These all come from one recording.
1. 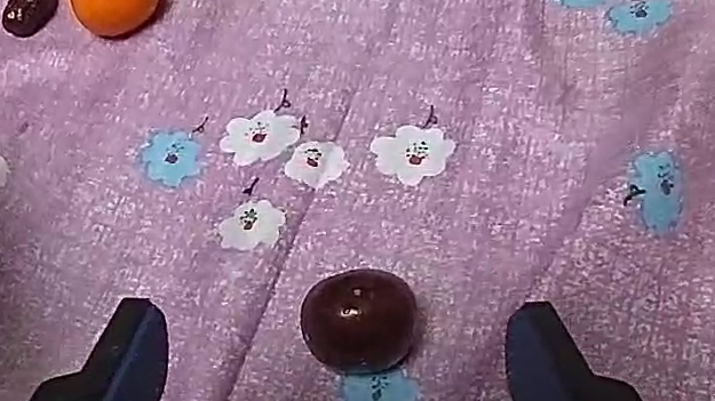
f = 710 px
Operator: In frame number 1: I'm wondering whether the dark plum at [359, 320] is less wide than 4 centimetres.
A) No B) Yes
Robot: B) Yes
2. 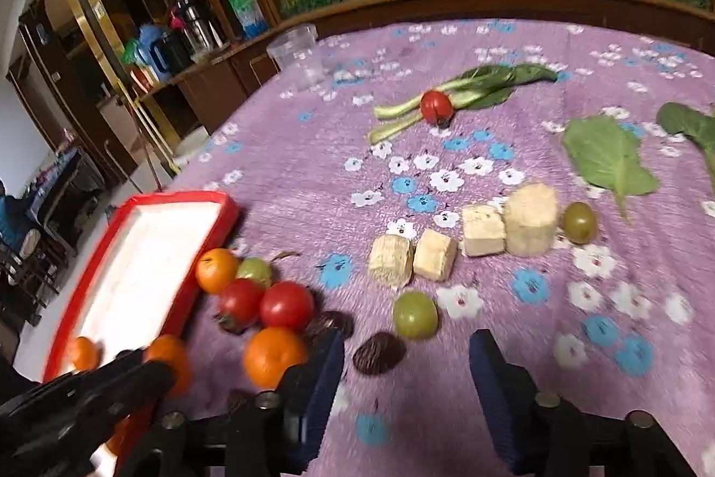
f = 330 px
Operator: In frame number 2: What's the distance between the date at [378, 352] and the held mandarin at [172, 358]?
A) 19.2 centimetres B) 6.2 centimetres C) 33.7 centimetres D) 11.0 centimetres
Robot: D) 11.0 centimetres
